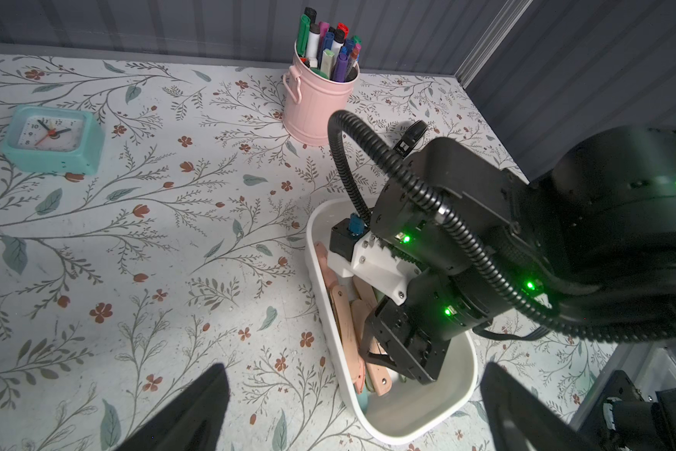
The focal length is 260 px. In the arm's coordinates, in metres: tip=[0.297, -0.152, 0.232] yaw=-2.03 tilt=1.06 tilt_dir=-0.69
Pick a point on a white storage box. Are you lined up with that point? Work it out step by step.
White storage box: at (403, 412)
Where the gripper would land if lowered vertically: (275, 388)
Error right in the image ≈ 0.135 m
Error up in the image ≈ -0.021 m
Image right, in the arm's axes = (cos(yaw), sin(yaw)) = (cos(-2.03), sin(-2.03)) = (-0.443, -0.896)
Image up, in the arm's axes = (-sin(yaw), cos(yaw)) = (0.896, -0.443)
Move = error right × image right + error up × image up = 0.135 × (-0.443, -0.896) + (-0.021) × (0.896, -0.443) = (-0.079, -0.112) m
Target = tip + move = (0.297, -0.152) + (-0.079, -0.112) = (0.218, -0.264) m
Distance to move = √((-0.079)² + (-0.112)²) = 0.137 m
Lined up (within 0.02 m)? 0.137 ≥ 0.02, so no
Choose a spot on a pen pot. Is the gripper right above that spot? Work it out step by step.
Pen pot: at (316, 97)
Where the gripper would land if lowered vertically: (275, 388)
Error right in the image ≈ -0.004 m
Error up in the image ≈ 0.325 m
Image right, in the arm's axes = (cos(yaw), sin(yaw)) = (cos(-2.03), sin(-2.03)) = (-0.443, -0.896)
Image up, in the arm's axes = (-sin(yaw), cos(yaw)) = (0.896, -0.443)
Move = error right × image right + error up × image up = -0.004 × (-0.443, -0.896) + 0.325 × (0.896, -0.443) = (0.293, -0.140) m
Target = tip + move = (0.297, -0.152) + (0.293, -0.140) = (0.590, -0.292) m
Distance to move = √(0.293² + (-0.140)²) = 0.325 m
Lined up (within 0.02 m)? 0.325 ≥ 0.02, so no
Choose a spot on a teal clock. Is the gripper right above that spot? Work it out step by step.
Teal clock: at (55, 138)
Where the gripper would land if lowered vertically: (275, 388)
Error right in the image ≈ -0.258 m
Error up in the image ≈ 0.209 m
Image right, in the arm's axes = (cos(yaw), sin(yaw)) = (cos(-2.03), sin(-2.03)) = (-0.443, -0.896)
Image up, in the arm's axes = (-sin(yaw), cos(yaw)) = (0.896, -0.443)
Move = error right × image right + error up × image up = -0.258 × (-0.443, -0.896) + 0.209 × (0.896, -0.443) = (0.302, 0.139) m
Target = tip + move = (0.297, -0.152) + (0.302, 0.139) = (0.599, -0.013) m
Distance to move = √(0.302² + 0.139²) = 0.332 m
Lined up (within 0.02 m)? 0.332 ≥ 0.02, so no
